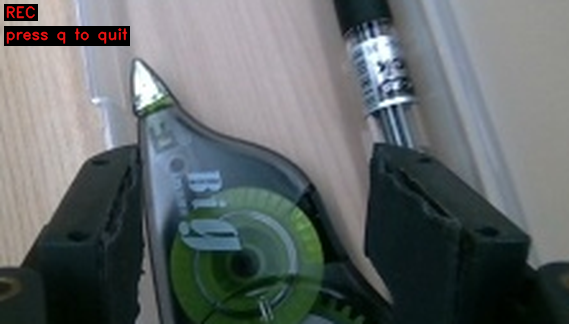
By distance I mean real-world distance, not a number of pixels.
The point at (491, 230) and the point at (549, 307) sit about 1.1 centimetres from each other.
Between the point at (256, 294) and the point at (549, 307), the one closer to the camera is the point at (549, 307).
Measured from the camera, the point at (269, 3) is 13.6 centimetres away.
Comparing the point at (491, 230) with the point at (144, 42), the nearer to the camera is the point at (491, 230).
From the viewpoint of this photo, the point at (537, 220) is 12.4 centimetres away.
